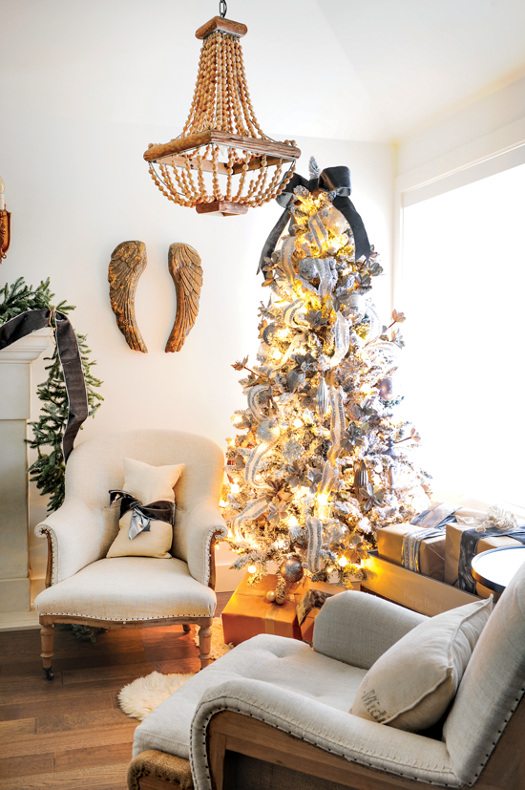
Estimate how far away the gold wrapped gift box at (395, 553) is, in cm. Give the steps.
Edges: (377, 552), (444, 552)
Real size ≈ 27.0 cm
Size in the image = 444 − 377 = 67 px
Focal length ≈ 600 px
Distance from the camera = focal length × real size / size in the image = 600 × 27.0 / 67 = 241.8 cm
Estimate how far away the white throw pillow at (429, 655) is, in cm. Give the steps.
Edges: (468, 603), (410, 732)
Real size ≈ 28.9 cm
Size in the image = √((468 − 410)² + (732 − 603)²) = 141 px
Distance from the camera = focal length × real size / size in the image = 600 × 28.9 / 141 = 123.0 cm
